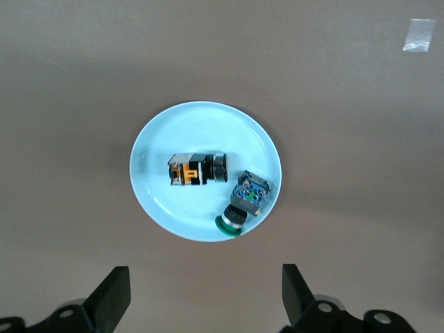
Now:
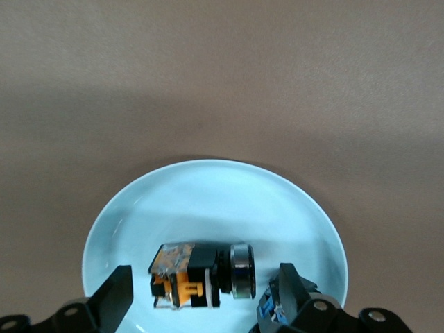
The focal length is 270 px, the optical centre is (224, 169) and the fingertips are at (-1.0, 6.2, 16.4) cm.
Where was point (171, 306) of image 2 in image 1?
[180, 184]
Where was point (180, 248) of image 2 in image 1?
[185, 155]
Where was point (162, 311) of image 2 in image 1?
[175, 187]
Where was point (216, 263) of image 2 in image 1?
[205, 160]
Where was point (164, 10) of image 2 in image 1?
[175, 11]
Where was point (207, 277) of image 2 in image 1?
[199, 167]
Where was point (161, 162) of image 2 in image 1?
[174, 103]
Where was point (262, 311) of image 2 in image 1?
[233, 194]
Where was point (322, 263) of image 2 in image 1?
[268, 169]
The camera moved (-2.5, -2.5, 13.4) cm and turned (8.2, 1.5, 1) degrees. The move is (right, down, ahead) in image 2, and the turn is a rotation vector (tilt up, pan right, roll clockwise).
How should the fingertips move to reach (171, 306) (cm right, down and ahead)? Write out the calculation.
Same point in image 1: (180, 184)
Lens distortion: small
Without the rotation = (180, 184) rotated by (-8.2, -1.5, -1) degrees = (172, 224)
Shift in y = 224 - 306 = -82 px
Pixels from centre = 224 - 169 = 55 px
Depth = (focal length * move down - pixels from centre * move ahead) / shift = (270 * (-2.5) - 55 * 13.4) / (-82) = (-675 - 737) / (-82) = -1412 / (-82) = 17.2 cm
Right of the camera = (x - centre x) * depth / focal length = (171 - 224) * 17.2 / 270 = -3.4 cm
Down from the camera = (y - centre y) * depth / focal length = (306 - 169) * 17.2 / 270 = 8.7 cm
Offset = (right, down, depth) - fingertips = (-3.4, 8.7, 17.2) - (-1.0, 6.2, 16.4) = (-2.4, 2.5, 0.8) cm
Between the fingers? no
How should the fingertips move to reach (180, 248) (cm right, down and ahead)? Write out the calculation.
Same point in image 1: (185, 155)
Lens distortion: small
Without the rotation = (185, 155) rotated by (-8.2, -1.5, -1) degrees = (178, 194)
Shift in y = 194 - 248 = -54 px
Pixels from centre = 194 - 169 = 25 px
Depth = (focal length * move down - pixels from centre * move ahead) / shift = (270 * (-2.5) - 25 * 13.4) / (-54) = (-675 - 335) / (-54) = -1010 / (-54) = 18.7 cm
Right of the camera = (x - centre x) * depth / focal length = (180 - 224) * 18.7 / 270 = -3.0 cm
Down from the camera = (y - centre y) * depth / focal length = (248 - 169) * 18.7 / 270 = 5.5 cm
Offset = (right, down, depth) - fingertips = (-3.0, 5.5, 18.7) - (-1.0, 6.2, 16.4) = (-2.0, -0.7, 2.3) cm
Between the fingers? no
